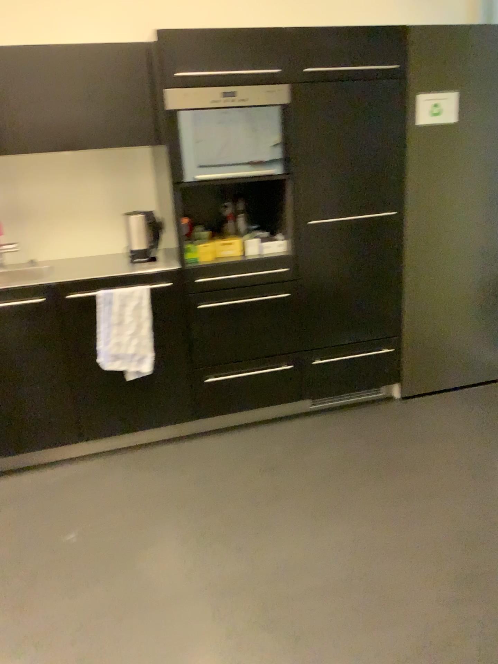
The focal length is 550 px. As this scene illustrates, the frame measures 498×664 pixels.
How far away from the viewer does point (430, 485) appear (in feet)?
7.63

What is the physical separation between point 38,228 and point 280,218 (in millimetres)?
1272

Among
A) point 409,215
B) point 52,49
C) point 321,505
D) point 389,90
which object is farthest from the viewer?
point 409,215

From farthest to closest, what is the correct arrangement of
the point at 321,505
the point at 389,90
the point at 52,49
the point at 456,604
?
the point at 389,90 → the point at 52,49 → the point at 321,505 → the point at 456,604

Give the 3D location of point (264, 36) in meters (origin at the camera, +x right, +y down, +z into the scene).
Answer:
(0.07, -1.25, 2.40)

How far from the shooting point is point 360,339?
2957 mm

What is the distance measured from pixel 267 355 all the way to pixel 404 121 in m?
1.33

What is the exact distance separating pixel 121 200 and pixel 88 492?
1.52 m

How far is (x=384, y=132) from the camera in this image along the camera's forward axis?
2670 millimetres

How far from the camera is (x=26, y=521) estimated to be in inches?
88.9

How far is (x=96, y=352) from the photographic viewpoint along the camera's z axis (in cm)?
251

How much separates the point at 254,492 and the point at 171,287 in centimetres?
99

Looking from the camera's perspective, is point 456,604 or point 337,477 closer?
point 456,604

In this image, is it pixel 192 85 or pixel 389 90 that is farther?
pixel 389 90

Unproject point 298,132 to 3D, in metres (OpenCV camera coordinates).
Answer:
(0.23, -0.89, 2.55)

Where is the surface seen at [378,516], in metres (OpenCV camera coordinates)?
(0.51, 0.75, 2.15)

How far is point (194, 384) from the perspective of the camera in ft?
8.98

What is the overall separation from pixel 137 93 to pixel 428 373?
213 centimetres

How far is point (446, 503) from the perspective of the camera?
2203 millimetres

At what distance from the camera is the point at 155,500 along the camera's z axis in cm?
234

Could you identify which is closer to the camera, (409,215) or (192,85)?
(192,85)

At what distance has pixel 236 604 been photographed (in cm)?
177

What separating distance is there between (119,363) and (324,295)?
3.51ft
